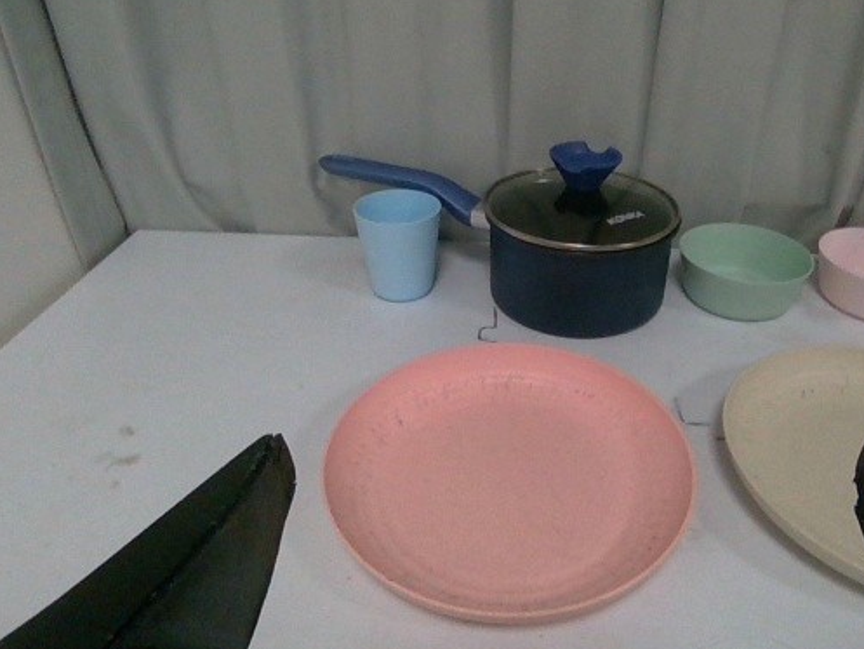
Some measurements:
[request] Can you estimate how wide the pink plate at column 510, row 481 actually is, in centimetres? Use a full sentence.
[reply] The real width of the pink plate at column 510, row 481 is roughly 21.7 cm.
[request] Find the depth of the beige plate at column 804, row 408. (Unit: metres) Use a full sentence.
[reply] The distance between the lens and the beige plate at column 804, row 408 is 0.504 m.
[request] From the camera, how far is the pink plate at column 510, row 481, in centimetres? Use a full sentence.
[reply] The pink plate at column 510, row 481 lies at roughly 43.8 cm from the camera.
